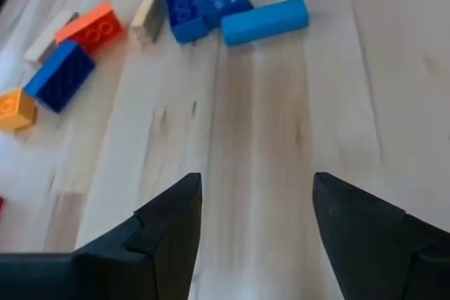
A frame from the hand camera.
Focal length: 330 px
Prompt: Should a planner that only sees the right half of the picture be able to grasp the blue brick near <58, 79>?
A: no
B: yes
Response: A

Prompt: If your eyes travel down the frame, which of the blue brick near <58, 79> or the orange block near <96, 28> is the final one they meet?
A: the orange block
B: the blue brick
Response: B

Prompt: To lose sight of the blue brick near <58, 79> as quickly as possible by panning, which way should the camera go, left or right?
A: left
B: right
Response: B

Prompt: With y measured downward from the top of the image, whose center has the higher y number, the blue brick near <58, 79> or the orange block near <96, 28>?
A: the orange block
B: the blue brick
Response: B

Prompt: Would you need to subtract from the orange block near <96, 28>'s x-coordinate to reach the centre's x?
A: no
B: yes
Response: A

